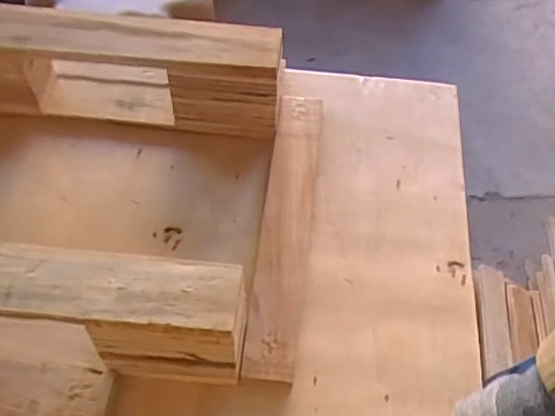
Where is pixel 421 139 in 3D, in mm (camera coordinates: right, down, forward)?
(175, -83, 754)

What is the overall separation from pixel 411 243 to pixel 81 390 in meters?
0.361

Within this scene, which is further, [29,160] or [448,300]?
[29,160]

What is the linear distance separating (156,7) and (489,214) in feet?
2.836

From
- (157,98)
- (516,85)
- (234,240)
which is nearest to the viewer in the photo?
(234,240)

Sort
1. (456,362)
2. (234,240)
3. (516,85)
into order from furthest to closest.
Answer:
(516,85) → (234,240) → (456,362)

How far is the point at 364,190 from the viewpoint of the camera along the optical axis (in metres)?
0.715

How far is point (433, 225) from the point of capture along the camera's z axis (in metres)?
0.692

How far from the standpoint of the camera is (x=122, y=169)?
2.353 feet

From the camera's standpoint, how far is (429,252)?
67.2 centimetres

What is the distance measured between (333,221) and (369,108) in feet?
0.573

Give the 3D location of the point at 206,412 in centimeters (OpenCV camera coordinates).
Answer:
(-6.4, 18.6, 57.4)

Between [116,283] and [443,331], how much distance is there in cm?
32.1

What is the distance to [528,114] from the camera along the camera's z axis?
1.588 m

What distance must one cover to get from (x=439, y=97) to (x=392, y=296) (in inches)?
11.31

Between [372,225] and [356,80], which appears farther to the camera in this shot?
[356,80]

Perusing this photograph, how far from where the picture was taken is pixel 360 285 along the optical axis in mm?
648

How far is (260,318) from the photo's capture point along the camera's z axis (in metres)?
0.605

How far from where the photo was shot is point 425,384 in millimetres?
588

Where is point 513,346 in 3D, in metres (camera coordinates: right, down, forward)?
(0.458, 0.269, 1.194)

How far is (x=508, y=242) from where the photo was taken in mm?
1421

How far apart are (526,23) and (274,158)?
1.350m

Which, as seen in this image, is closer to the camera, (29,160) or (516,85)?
(29,160)
